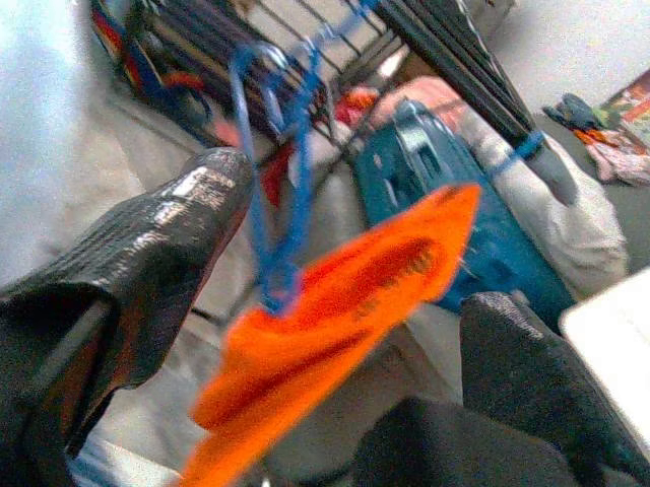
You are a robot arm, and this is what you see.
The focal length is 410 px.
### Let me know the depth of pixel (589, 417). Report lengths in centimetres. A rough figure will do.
about 7 cm

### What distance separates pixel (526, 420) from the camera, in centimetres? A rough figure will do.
about 7 cm

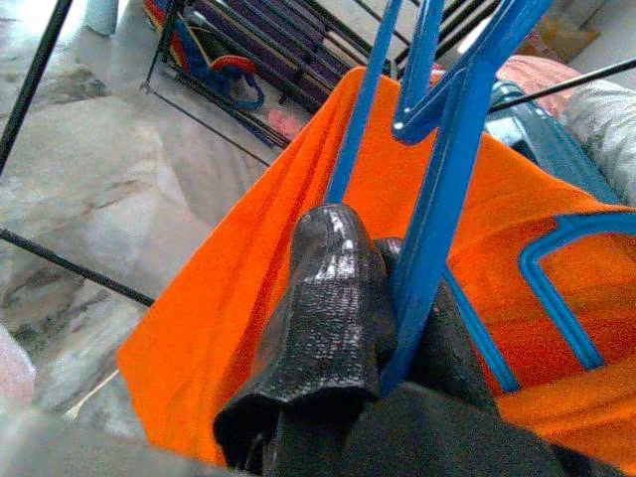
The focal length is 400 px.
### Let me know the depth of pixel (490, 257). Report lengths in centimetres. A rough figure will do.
about 24 cm

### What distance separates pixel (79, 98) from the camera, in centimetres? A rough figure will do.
about 104 cm

